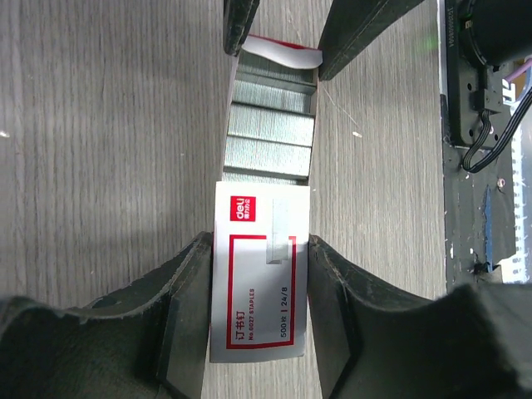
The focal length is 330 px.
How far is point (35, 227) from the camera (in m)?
0.135
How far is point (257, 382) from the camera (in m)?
0.182
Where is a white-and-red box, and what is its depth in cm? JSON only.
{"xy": [261, 248], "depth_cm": 12.6}
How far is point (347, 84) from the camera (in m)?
0.222
